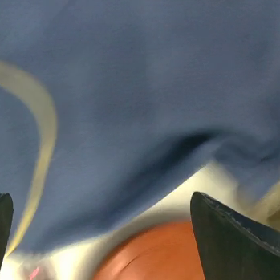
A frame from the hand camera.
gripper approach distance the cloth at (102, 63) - 4.3 in.
